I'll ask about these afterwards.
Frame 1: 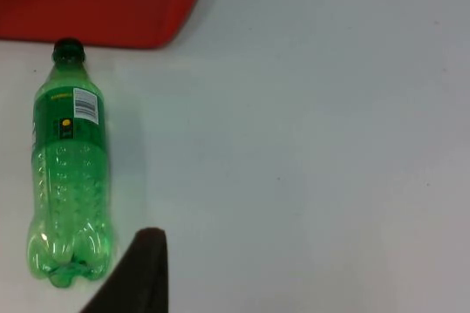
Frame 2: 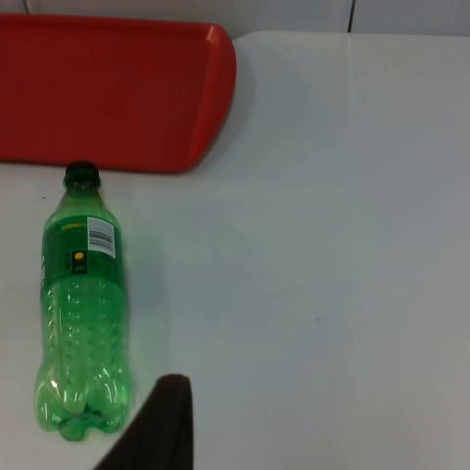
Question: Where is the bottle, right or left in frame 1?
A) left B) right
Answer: A) left

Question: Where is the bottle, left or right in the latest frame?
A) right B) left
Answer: B) left

